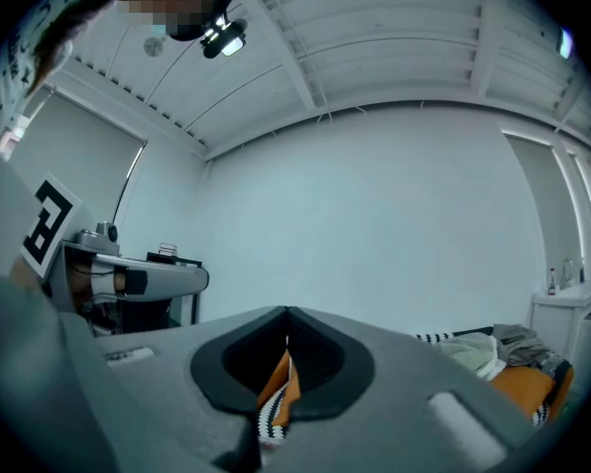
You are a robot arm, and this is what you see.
Which one is farther, camera-wise: the surface at (327, 255) or the surface at (204, 140)? Tell me briefly.
Answer: The surface at (204, 140) is the more distant one.
Say the depth of the surface at (302, 147). No need to be exact. Tell me briefly.
Answer: It's roughly 1.5 m from the lens.
Which object, the surface at (373, 138) or the surface at (217, 179), has more distance to the camera? Tell me briefly.
Answer: The surface at (217, 179) is the more distant one.
The surface at (302, 147) and the surface at (204, 140): distance? No need to be exact. Tell me briefly.
Answer: They're about 1.7 m apart.
camera to the surface at (160, 186) distance pls
No need to be exact. Tell me briefly.
Answer: I'd estimate 1.5 m.
How much is the distance from the surface at (217, 179) to the surface at (160, 186)? No need to be exact. Tell me briefly.
Answer: Straight line: 0.8 m.
Now find how far the surface at (373, 138) is from the surface at (327, 255). No need to be exact. Tell me briefly.
Answer: Roughly 1.2 m in a straight line.
